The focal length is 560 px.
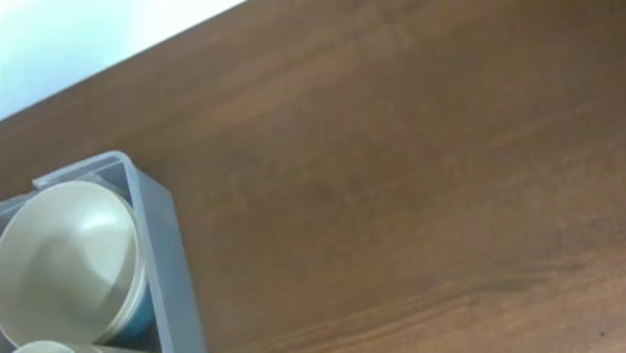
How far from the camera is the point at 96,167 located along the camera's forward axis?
54.6 cm

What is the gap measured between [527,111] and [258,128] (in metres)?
0.28

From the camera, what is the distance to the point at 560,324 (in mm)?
468

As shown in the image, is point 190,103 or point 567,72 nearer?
point 567,72

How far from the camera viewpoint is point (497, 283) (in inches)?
19.40

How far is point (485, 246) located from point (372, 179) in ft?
0.42

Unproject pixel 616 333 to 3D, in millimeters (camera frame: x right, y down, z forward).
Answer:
(255, 132, 453)

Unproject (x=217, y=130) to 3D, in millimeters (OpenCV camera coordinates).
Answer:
(-107, -52, 630)

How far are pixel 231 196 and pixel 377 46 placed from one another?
0.23 metres

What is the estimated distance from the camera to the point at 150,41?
0.69m

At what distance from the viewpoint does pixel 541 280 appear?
48.3cm

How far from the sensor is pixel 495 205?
1.687ft

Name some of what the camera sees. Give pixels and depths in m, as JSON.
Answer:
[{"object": "container", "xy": [188, 348], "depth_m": 0.510}]

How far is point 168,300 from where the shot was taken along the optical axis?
501 millimetres

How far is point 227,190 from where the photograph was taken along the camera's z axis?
0.60 meters

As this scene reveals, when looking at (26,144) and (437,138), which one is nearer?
(437,138)

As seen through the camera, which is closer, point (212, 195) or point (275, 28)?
point (212, 195)

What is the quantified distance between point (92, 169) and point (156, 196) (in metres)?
0.07
